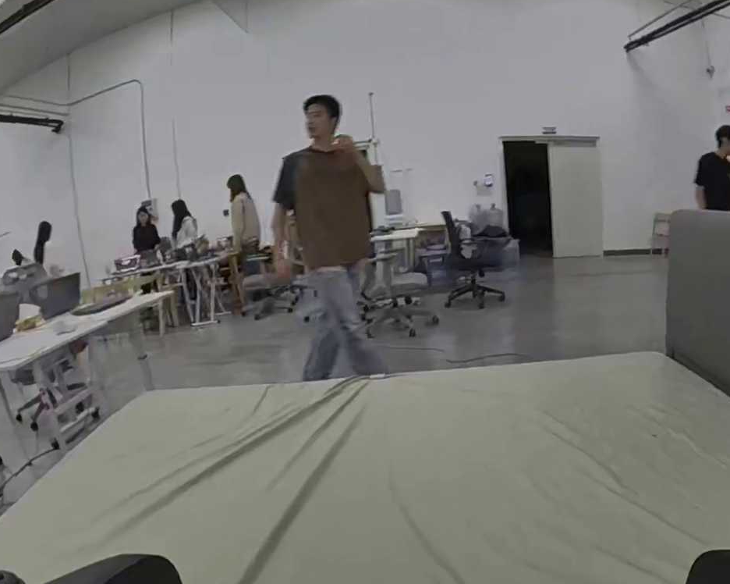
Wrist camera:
Tell me how much more distant pixel (582,33) is than pixel (158,326).
(1) 0.19 m (2) 0.50 m (3) 0.83 m (4) 0.31 m
3
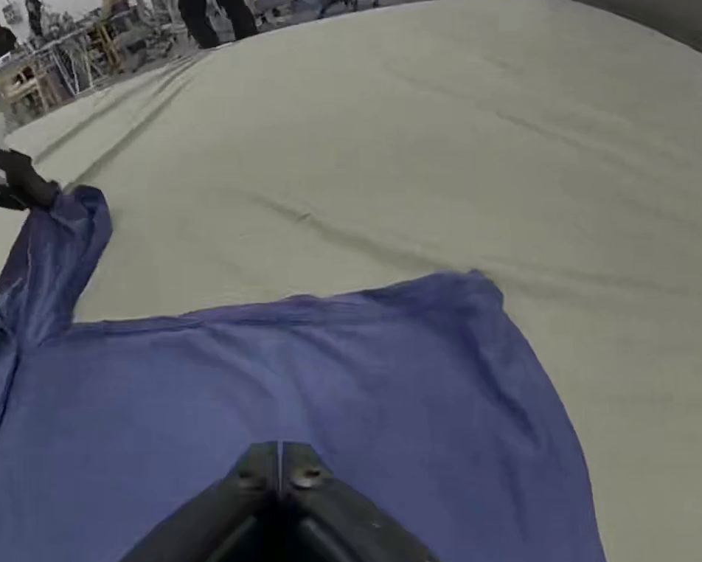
Tell me how much more distant pixel (255,110) is than pixel (565,419).
(1) 0.38 m (2) 0.77 m
1
